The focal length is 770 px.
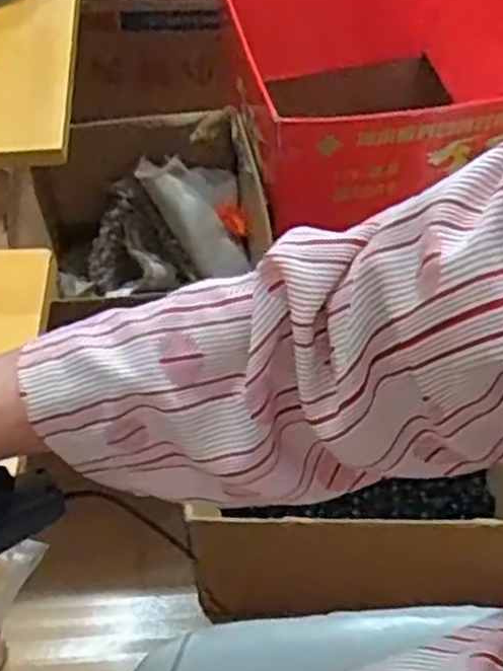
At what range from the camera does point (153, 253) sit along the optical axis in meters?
0.99

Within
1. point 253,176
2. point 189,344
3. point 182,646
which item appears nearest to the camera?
point 189,344

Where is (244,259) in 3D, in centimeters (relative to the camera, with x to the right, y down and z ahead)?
(-0.8, -9.7, 101.4)

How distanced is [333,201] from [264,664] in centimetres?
56.8

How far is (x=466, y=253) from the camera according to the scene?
23.1 cm

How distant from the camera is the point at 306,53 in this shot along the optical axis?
115.4cm

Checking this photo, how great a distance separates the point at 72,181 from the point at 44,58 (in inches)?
15.31

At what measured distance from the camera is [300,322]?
0.29 metres

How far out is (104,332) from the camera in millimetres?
321

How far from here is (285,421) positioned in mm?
329

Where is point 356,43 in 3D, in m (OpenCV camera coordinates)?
(0.151, -0.415, 1.125)

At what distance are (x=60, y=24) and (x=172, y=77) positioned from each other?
627mm

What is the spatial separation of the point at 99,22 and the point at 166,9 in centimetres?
10.6

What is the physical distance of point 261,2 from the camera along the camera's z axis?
1.09 m

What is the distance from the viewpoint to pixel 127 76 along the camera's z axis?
4.175ft

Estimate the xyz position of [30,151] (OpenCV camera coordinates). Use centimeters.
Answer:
(-15.8, -13.1, 56.9)

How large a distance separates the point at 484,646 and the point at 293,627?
23.3cm

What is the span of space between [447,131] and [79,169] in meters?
0.47

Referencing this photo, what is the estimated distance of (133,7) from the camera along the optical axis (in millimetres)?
1202

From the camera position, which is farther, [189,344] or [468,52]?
[468,52]

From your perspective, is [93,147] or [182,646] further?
[93,147]

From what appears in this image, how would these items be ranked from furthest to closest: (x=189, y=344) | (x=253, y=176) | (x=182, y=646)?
(x=253, y=176) > (x=182, y=646) > (x=189, y=344)
